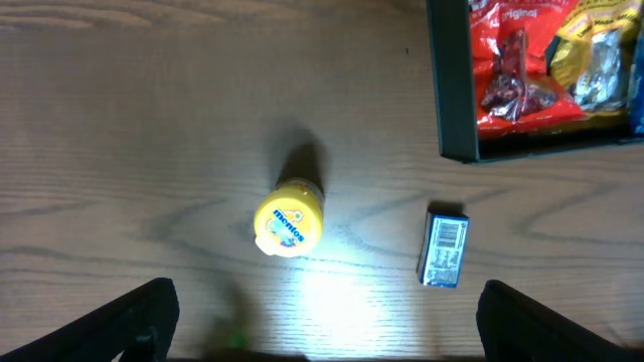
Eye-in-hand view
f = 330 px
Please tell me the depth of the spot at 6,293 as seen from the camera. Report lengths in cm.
~37.2 centimeters
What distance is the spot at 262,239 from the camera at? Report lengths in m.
~0.264 meters
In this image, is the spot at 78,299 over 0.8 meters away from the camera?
no
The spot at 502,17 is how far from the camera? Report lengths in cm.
~27.0 centimeters
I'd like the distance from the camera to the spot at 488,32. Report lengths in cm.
~28.0 centimeters
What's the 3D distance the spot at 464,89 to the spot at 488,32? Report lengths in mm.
~63 millimeters
